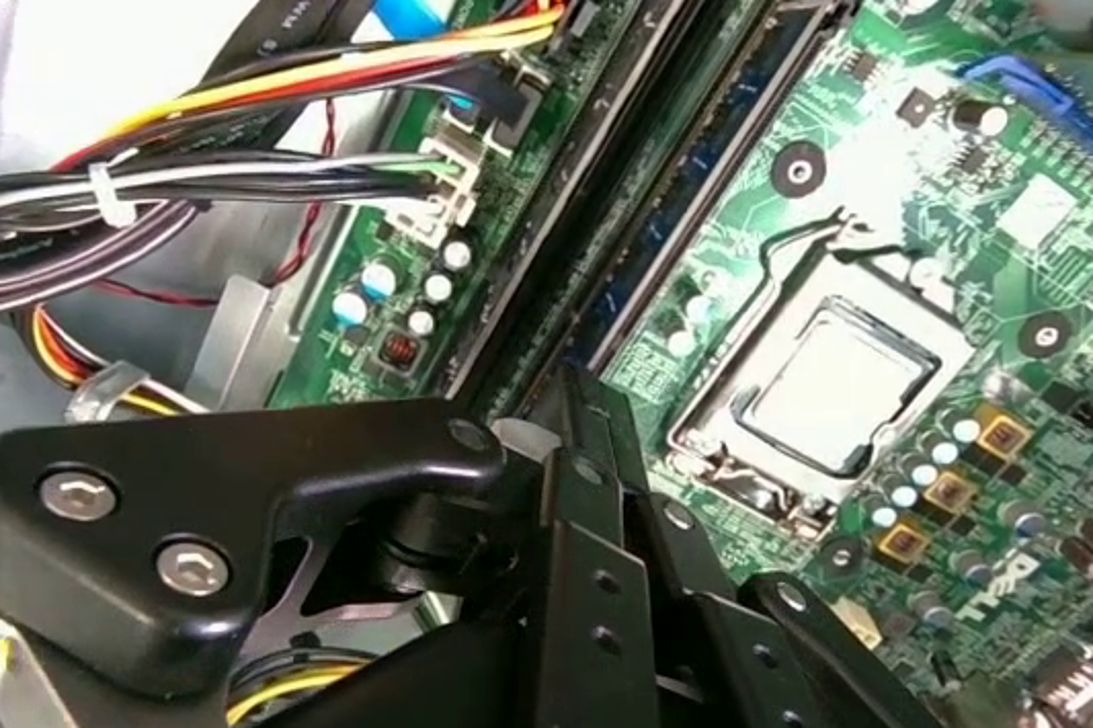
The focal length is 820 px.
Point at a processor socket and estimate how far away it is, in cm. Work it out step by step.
Pixel: (843, 347)
Endpoints: (759, 509), (895, 252)
Apparent span = sqrt((895 - 759)^2 + (509 - 252)^2) = 291 px
True span ≈ 7.1 cm
Depth = focal length * true span / apparent span = 820 * 7.1 / 291 = 20.0 cm
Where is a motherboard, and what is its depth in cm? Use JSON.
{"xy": [872, 279], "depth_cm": 18.4}
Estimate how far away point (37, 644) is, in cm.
7.2
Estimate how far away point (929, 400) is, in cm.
19.7
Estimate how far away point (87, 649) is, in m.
0.071
